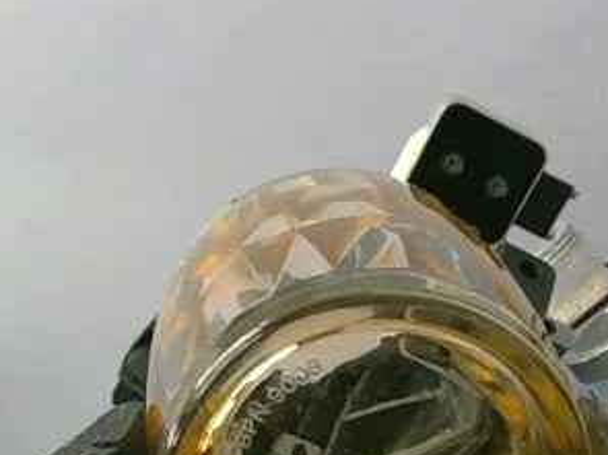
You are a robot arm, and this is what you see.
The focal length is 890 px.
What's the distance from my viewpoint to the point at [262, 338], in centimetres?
11.9 cm
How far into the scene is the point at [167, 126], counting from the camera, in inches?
30.7 in
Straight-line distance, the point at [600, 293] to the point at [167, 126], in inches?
15.5 in
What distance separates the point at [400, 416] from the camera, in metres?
0.123 m
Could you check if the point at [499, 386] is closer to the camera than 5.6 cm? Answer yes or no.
no
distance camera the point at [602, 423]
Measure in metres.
0.127 m
